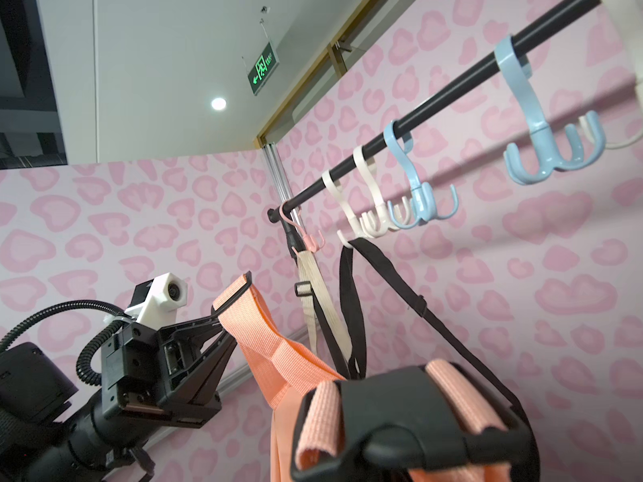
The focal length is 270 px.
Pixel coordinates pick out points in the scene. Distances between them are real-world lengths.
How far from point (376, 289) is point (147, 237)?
0.604 m

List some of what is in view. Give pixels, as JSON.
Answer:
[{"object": "strap", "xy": [258, 333]}]

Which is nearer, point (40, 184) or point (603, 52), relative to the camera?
point (603, 52)

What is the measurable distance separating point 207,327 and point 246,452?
62.7cm

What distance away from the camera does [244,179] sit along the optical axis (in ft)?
2.965

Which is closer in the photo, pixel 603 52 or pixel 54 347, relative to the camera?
pixel 603 52

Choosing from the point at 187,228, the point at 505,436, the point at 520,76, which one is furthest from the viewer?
the point at 187,228

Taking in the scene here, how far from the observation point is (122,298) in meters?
0.644

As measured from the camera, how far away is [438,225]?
579 millimetres

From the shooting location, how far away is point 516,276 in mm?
491

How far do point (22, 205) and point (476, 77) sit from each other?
2.790 ft

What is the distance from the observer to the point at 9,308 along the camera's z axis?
0.530m

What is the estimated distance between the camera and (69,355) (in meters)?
0.555

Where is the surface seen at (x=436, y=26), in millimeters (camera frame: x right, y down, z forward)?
(244, -425, 575)

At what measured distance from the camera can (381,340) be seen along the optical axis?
66.8 centimetres

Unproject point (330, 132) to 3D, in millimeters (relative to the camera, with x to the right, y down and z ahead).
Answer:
(24, -290, 779)

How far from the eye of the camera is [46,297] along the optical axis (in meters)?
0.564

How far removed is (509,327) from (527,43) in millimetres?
430
